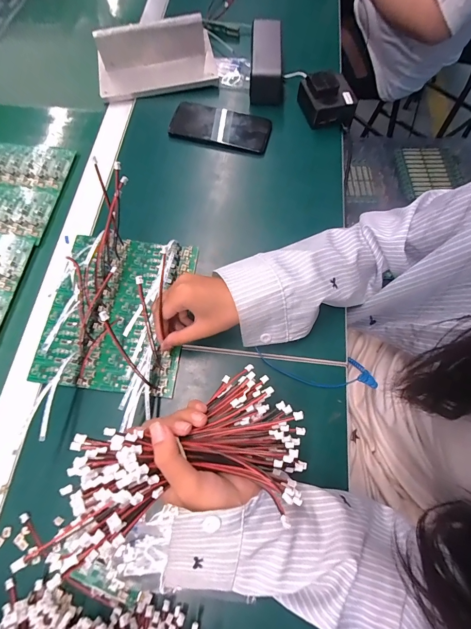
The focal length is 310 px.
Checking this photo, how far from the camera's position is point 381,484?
0.413 metres

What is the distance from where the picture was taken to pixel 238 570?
246mm

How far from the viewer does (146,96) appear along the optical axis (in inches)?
19.97

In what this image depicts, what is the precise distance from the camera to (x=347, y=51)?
2.565ft

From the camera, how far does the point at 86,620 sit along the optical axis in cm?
27.2

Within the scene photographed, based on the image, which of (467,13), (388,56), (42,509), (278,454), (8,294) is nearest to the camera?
(278,454)

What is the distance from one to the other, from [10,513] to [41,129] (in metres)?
0.544

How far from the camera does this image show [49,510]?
31.6cm

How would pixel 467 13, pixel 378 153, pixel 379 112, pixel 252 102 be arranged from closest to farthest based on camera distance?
pixel 252 102
pixel 467 13
pixel 378 153
pixel 379 112

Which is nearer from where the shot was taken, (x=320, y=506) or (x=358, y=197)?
(x=320, y=506)

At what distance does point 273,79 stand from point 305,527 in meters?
0.576

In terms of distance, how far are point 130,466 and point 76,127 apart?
52.3cm

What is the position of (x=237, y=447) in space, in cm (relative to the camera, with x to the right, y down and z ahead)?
(0.2, 10.7, 25.1)

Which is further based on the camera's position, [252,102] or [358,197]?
[358,197]

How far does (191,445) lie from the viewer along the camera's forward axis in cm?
24.7

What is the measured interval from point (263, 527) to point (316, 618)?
0.078 metres

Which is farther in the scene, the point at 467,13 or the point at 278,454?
the point at 467,13

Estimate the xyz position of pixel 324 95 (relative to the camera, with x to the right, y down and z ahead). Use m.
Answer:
(0.133, -0.327, 0.467)

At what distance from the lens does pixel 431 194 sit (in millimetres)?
357

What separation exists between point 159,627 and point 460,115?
71.93 inches

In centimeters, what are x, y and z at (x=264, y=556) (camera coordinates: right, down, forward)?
(2.3, 19.1, 24.8)

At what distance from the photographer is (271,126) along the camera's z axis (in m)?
0.489

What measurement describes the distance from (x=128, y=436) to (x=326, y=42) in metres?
0.783
